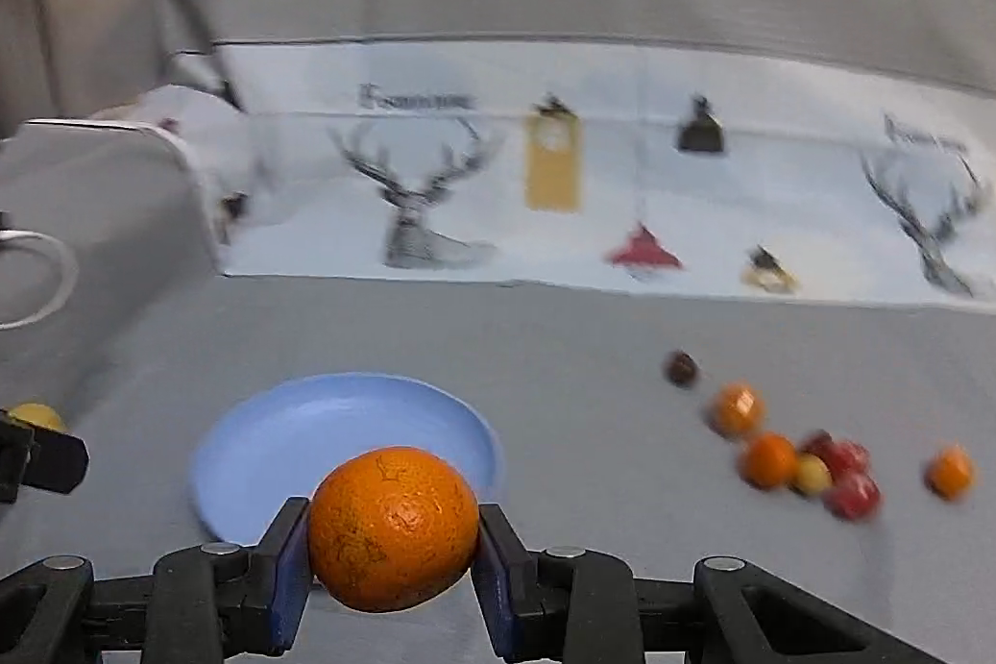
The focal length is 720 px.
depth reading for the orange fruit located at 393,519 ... 5 inches
